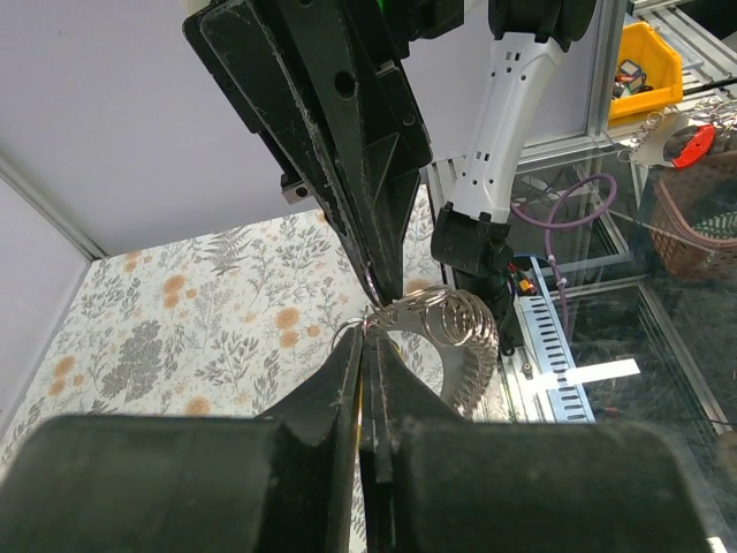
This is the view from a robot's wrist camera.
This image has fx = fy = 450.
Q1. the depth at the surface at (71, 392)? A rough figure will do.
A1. 71 centimetres

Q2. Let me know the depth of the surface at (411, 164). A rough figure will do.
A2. 21 centimetres

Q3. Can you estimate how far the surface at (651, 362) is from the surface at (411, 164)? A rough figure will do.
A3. 45 centimetres

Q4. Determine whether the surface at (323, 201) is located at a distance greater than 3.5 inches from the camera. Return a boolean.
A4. true

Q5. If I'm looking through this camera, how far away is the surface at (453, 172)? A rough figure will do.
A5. 81 centimetres

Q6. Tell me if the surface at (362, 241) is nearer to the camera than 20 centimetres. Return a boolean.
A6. true

